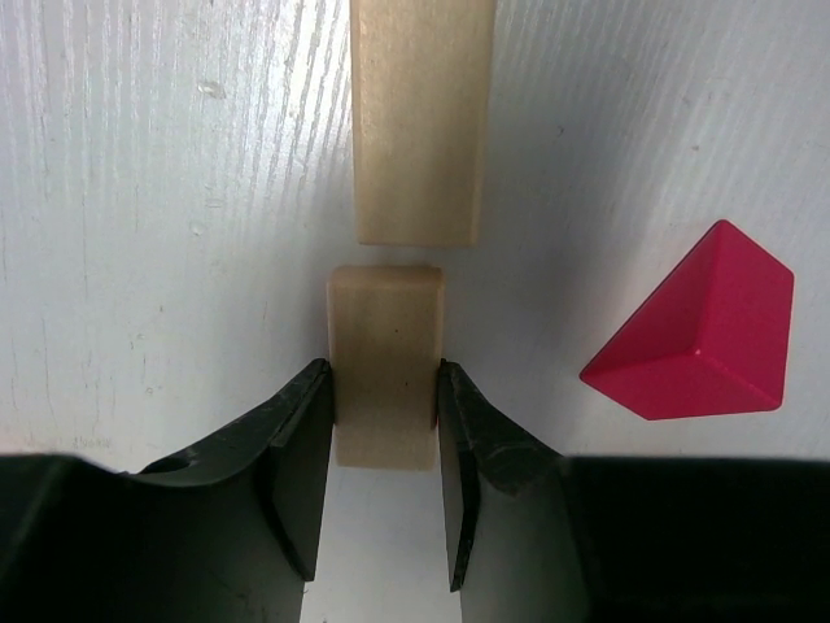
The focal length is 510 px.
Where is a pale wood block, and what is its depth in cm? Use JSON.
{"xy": [422, 52], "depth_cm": 10.5}
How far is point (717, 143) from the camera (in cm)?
12.5
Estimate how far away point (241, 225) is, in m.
0.14
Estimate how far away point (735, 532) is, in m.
0.03
